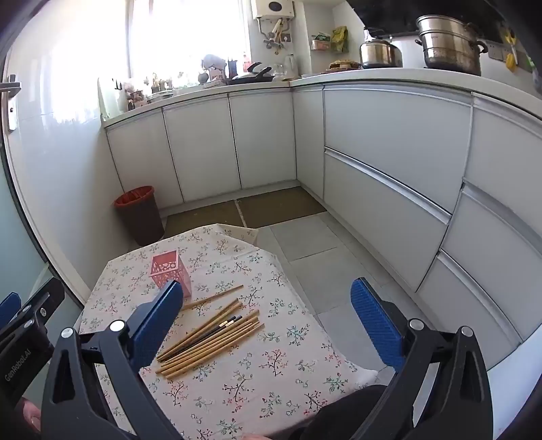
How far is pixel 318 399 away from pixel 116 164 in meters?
1.466

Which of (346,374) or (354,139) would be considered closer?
(346,374)

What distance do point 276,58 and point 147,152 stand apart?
4.334 ft

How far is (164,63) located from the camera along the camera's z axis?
122.6 cm

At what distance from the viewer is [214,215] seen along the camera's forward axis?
1.302 meters

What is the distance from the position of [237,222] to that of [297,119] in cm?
74.1

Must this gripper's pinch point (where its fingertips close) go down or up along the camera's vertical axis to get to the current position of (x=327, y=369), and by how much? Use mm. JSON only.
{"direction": "down", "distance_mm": 225}

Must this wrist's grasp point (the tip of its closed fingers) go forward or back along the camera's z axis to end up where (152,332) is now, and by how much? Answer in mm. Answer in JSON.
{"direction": "back", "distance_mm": 59}

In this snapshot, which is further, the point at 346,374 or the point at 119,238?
the point at 119,238

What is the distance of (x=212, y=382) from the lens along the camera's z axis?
0.291m

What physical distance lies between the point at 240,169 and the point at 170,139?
497mm

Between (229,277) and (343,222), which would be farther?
(343,222)

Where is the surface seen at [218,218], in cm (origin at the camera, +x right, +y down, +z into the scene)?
(-30.3, -3.1, 126.4)

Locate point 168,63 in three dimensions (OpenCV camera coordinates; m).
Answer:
(-0.845, -1.376, 1.240)

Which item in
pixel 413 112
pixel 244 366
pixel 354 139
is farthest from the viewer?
pixel 354 139

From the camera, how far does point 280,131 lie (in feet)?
4.091

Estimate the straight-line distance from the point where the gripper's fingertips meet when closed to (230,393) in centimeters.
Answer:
30.6

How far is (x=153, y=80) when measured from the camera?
124.8cm

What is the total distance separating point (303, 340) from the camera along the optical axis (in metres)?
0.356

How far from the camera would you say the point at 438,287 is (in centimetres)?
46.0

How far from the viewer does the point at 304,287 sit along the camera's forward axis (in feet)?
2.568

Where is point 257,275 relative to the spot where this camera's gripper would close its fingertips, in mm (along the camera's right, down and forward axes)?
(-25, 94, 388)

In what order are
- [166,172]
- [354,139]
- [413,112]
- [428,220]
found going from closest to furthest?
[413,112] < [428,220] < [354,139] < [166,172]

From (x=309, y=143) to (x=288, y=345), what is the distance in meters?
1.067

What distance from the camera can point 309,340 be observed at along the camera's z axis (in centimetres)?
35.4

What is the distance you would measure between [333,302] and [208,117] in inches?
45.33

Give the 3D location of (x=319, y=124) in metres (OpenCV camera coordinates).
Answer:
(0.266, -0.508, 0.957)
